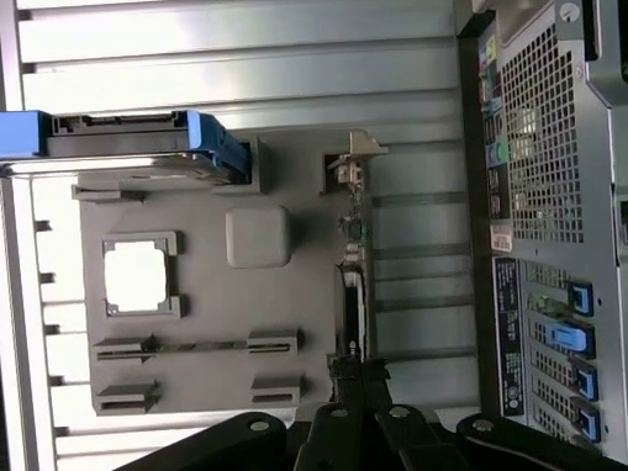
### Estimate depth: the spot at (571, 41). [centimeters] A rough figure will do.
22 cm

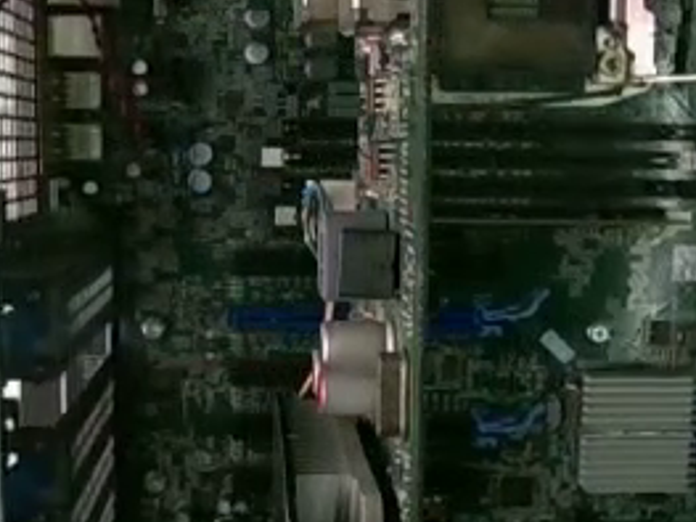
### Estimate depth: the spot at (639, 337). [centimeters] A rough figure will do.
40 cm

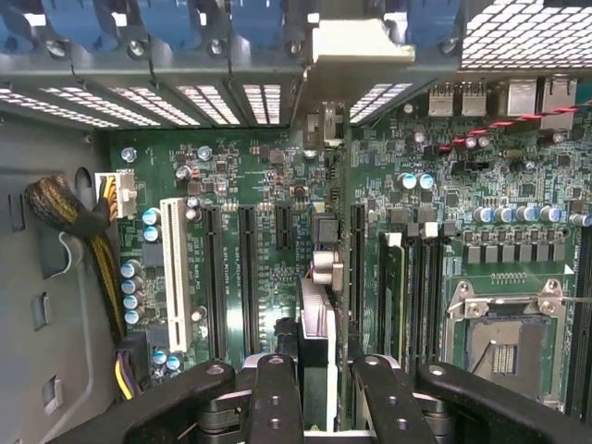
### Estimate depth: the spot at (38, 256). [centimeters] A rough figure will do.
15 cm

